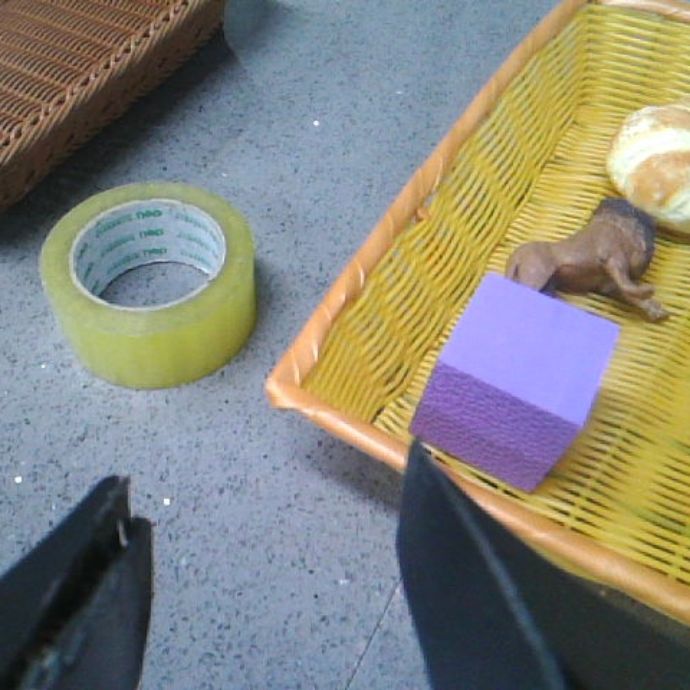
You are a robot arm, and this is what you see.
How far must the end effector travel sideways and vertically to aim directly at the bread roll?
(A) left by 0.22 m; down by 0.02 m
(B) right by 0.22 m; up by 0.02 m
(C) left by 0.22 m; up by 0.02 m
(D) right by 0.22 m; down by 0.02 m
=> B
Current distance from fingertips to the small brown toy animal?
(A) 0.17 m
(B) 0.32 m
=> B
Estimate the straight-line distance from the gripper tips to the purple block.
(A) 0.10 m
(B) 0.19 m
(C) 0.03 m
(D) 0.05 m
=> B
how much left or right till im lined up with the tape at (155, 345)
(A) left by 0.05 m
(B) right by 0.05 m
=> A
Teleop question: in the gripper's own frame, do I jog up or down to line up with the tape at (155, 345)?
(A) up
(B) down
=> B
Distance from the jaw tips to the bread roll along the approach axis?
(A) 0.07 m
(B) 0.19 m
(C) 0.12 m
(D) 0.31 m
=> D
